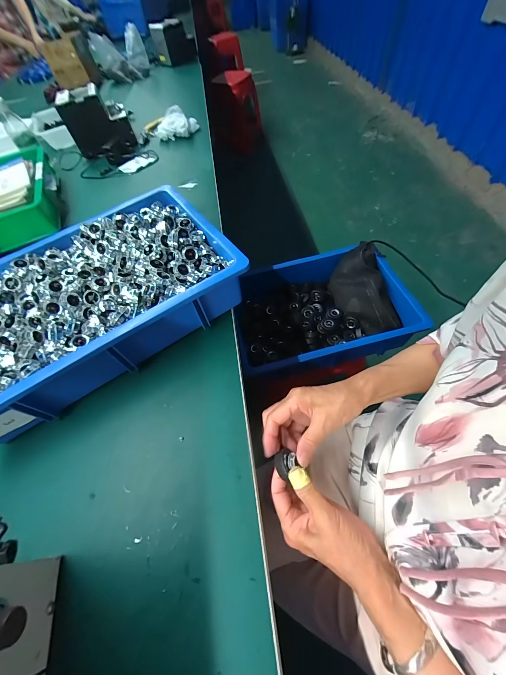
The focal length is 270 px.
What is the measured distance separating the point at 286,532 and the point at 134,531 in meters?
0.172

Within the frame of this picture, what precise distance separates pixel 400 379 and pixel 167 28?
1.618 m

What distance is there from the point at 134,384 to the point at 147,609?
0.833ft

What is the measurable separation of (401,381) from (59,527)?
1.543 ft

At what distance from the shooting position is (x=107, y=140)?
2.679 ft

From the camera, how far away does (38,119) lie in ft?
3.113

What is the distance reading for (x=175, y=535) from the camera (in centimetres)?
30.1

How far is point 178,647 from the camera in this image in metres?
0.250

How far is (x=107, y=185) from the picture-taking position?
0.764 m

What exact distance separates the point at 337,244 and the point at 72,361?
4.867ft

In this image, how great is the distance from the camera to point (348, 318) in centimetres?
70.6

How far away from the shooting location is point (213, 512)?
308 millimetres

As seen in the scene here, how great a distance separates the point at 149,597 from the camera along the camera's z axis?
0.899ft

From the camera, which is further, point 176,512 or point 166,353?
point 166,353

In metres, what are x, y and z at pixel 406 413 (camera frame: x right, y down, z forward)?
(0.226, 0.111, 0.396)

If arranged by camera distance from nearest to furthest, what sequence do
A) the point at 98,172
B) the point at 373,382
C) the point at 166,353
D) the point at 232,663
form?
1. the point at 232,663
2. the point at 373,382
3. the point at 166,353
4. the point at 98,172

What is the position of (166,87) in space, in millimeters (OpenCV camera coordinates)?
(-372, -1081, 1168)

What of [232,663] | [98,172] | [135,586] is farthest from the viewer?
[98,172]

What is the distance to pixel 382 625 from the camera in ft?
0.836

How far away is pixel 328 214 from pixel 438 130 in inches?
46.85

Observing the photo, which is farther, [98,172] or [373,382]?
[98,172]

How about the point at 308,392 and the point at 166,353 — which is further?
the point at 166,353

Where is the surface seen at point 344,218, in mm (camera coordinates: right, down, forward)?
(520, -677, 1539)
